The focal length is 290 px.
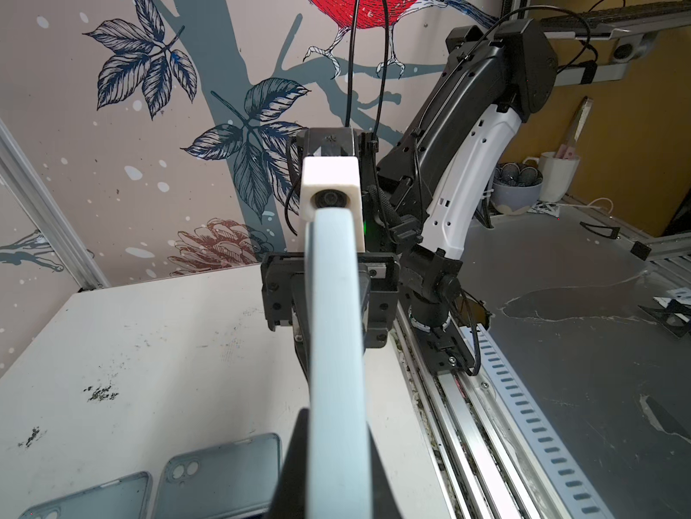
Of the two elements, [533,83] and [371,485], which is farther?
[533,83]

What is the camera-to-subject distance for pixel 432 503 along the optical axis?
0.34 m

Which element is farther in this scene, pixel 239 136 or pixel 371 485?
pixel 239 136

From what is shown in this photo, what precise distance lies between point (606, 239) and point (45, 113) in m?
1.18

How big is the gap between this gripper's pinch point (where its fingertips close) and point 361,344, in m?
0.04

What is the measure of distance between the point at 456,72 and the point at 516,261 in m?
0.44

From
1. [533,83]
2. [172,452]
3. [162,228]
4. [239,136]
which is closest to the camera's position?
[533,83]

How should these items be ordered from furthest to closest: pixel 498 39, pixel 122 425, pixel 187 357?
pixel 187 357
pixel 122 425
pixel 498 39

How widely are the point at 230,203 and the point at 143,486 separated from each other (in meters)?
0.50

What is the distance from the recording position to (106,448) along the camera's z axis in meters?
0.40

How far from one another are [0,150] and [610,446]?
1.09 m

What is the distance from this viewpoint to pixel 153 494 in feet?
1.15

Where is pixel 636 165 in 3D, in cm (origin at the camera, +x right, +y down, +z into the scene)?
(78.0, -23.7, 82.4)

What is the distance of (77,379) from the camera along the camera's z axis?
1.581ft

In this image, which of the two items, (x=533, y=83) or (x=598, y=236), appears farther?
(x=598, y=236)

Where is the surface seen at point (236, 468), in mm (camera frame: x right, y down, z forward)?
(-139, 247, 366)

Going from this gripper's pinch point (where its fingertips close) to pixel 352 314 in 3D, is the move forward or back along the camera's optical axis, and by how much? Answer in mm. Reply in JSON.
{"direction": "back", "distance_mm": 23}

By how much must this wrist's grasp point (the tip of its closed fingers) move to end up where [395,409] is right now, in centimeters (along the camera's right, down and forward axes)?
(7.5, 14.7, 32.1)

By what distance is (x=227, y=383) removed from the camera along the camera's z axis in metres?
0.46

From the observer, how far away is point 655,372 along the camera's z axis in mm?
436

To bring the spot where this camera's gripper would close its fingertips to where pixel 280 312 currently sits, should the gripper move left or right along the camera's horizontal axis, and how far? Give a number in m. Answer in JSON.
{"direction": "left", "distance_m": 0.046}

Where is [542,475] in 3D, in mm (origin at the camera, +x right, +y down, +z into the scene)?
(223, 230, 350)

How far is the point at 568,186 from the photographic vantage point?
0.84m

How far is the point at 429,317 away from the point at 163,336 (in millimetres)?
496

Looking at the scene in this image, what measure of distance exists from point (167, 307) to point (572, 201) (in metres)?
1.04

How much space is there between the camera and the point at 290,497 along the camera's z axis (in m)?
0.06

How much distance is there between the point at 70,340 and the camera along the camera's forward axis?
1.815 feet
